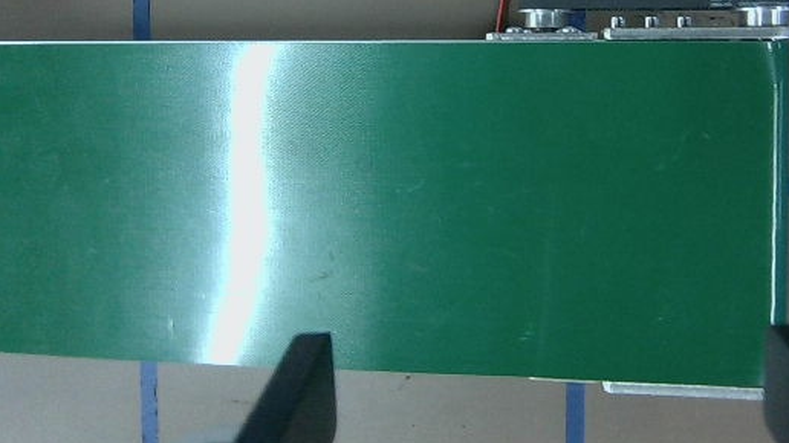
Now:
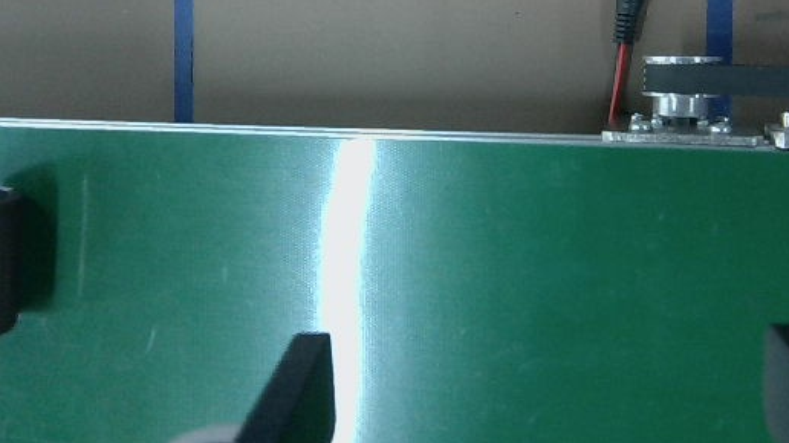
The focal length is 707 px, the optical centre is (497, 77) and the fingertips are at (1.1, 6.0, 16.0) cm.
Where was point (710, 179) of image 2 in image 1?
[560, 64]
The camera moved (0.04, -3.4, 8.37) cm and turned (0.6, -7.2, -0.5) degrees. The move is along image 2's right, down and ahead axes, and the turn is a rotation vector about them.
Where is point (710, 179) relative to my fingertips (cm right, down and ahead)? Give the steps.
Same point in image 1: (560, 64)
Lens distortion: small
Corrected for the turn = (560, 64) rotated by (-0.6, 7.2, 0.5) degrees = (651, 72)
Parallax in y = 72 - 179 = -107 px
Pixels from centre = 72 - 77 = -5 px
Depth = (focal length * move down - pixels from centre * move ahead) / parallax = (707 * (-3.4) - (-5) * 8.37) / (-107) = (-2403.8 - (-41.85)) / (-107) = -2361.95 / (-107) = 22.1 cm
Right of the camera = (x - centre x) * depth / focal length = (710 - 497) * 22.1 / 707 = 6.7 cm
Down from the camera = (y - centre y) * depth / focal length = (179 - 77) * 22.1 / 707 = 3.2 cm
Offset = (right, down, depth) - fingertips = (6.7, 3.2, 22.1) - (1.1, 6.0, 16.0) = (5.6, -2.8, 6.1) cm
Would closing now pinch that exact spot? no
